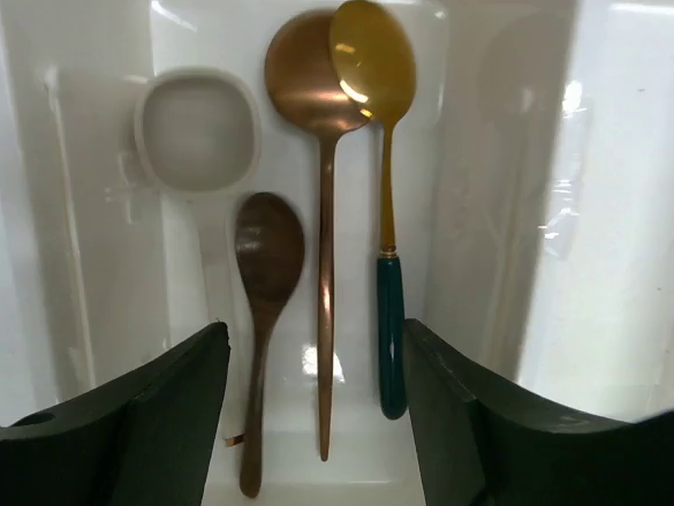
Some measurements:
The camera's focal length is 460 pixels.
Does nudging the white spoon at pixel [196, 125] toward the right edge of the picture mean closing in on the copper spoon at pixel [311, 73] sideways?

Yes.

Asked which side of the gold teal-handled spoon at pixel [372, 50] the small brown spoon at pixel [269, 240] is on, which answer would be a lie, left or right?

Right.

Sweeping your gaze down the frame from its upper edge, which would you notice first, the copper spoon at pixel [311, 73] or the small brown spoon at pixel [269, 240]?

The copper spoon.

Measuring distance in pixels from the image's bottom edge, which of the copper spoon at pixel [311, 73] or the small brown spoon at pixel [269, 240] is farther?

The copper spoon.

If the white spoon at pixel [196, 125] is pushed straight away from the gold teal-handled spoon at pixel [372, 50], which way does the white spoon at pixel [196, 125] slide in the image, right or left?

Left.

